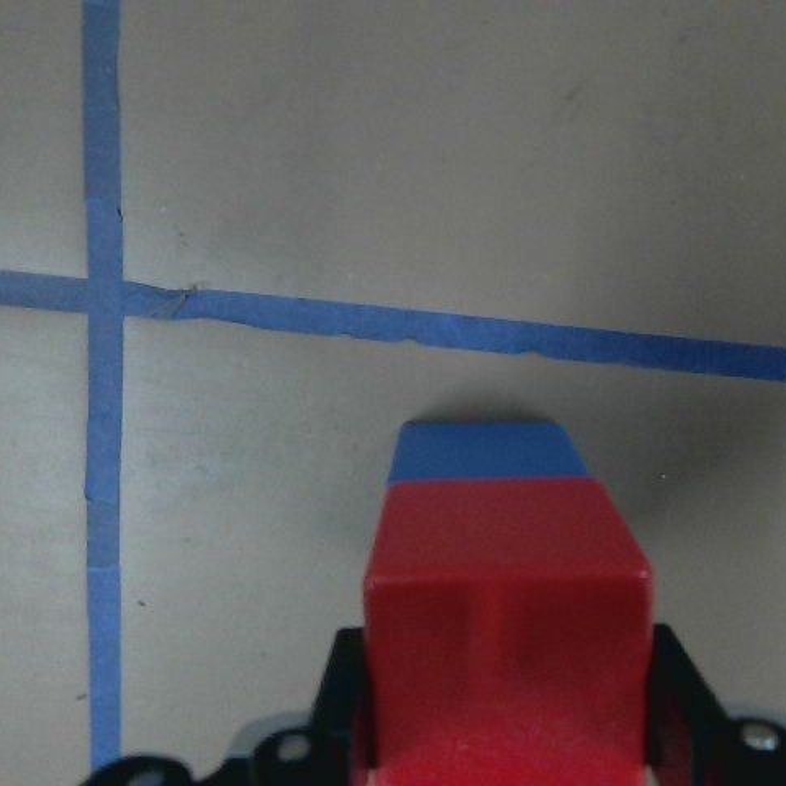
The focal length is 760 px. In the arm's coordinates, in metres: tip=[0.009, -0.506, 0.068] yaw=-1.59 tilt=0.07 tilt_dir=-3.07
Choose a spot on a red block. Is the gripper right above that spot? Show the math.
Red block: at (506, 609)
Where the gripper would land: (502, 669)
Gap right in the picture ≈ -0.001 m
Gap up in the picture ≈ 0.025 m
Picture right, in the arm's axes = (cos(yaw), sin(yaw)) = (cos(-1.59), sin(-1.59)) = (-0.019, -1.000)
Picture up, in the arm's axes = (-sin(yaw), cos(yaw)) = (1.000, -0.019)
Move = gap right × picture right + gap up × picture up = -0.001 × (-0.019, -1.000) + 0.025 × (1.000, -0.019) = (0.025, 0.001) m
Target = tip + move = (0.009, -0.506) + (0.025, 0.001) = (0.034, -0.505) m
Distance to move = √(0.025² + 0.001²) = 0.025 m
Lined up (within 0.02 m)? 0.025 ≥ 0.02, so no
